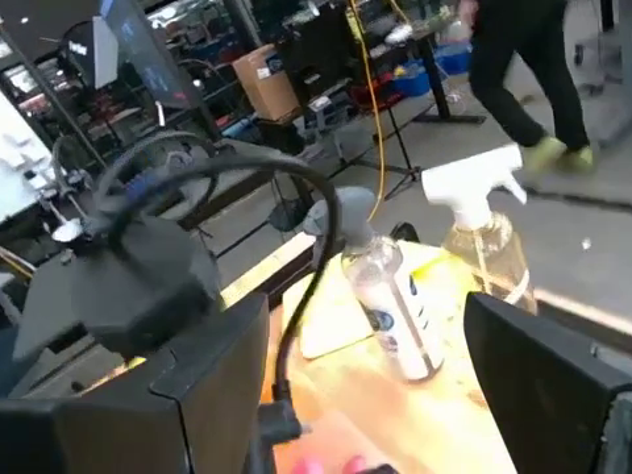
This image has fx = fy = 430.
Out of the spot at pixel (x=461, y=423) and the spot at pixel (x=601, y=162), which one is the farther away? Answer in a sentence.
Measured from the camera, the farther of the spot at pixel (x=461, y=423) and the spot at pixel (x=601, y=162) is the spot at pixel (x=601, y=162).
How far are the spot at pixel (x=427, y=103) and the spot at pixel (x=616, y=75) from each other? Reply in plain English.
Straight-line distance, the spot at pixel (x=427, y=103) to the spot at pixel (x=616, y=75): 1.57 m.
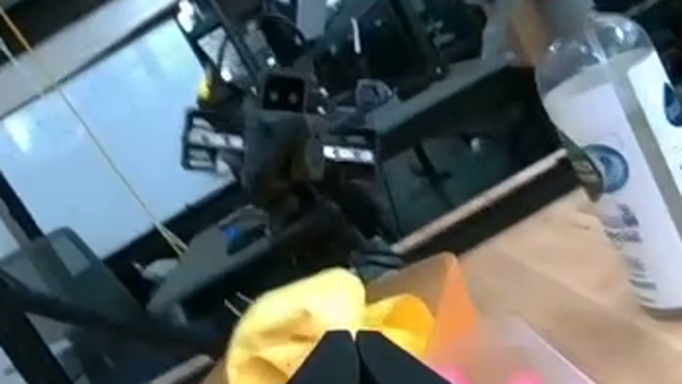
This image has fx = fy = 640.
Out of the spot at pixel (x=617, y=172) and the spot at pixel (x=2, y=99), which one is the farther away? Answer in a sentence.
Measured from the camera, the farther of the spot at pixel (x=617, y=172) and the spot at pixel (x=2, y=99) is the spot at pixel (x=2, y=99).
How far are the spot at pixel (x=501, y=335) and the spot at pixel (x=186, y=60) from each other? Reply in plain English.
Straight-line distance, the spot at pixel (x=501, y=335) to the spot at pixel (x=186, y=60): 3.55 m.
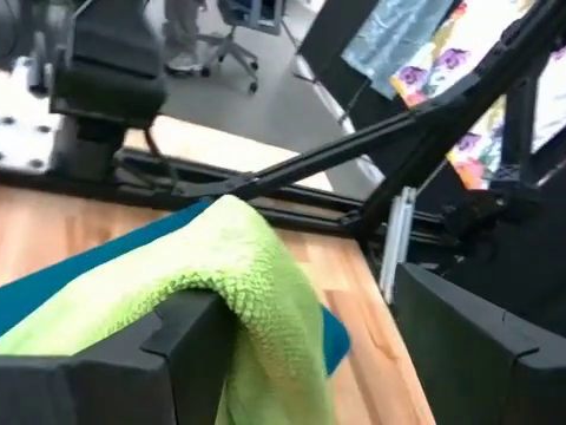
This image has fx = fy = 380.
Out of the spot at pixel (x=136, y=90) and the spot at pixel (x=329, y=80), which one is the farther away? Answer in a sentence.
Measured from the camera, the farther of the spot at pixel (x=136, y=90) and the spot at pixel (x=329, y=80) is the spot at pixel (x=329, y=80).
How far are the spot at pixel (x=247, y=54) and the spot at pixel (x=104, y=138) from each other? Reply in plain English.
Straight-line distance, the spot at pixel (x=247, y=54) to the spot at pixel (x=104, y=138): 2.77 m.
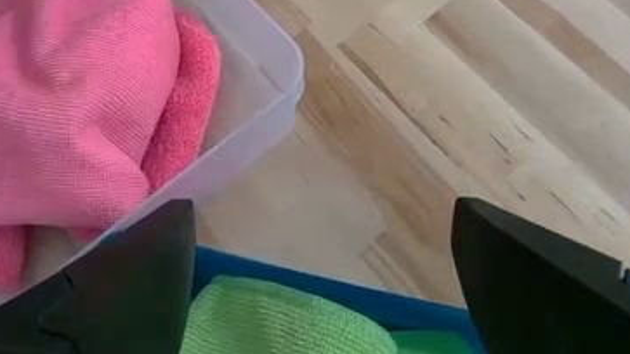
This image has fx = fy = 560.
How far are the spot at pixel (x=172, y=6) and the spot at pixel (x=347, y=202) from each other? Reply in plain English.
Straight-line distance, the spot at pixel (x=172, y=6) to the spot at pixel (x=347, y=202): 0.14 m.
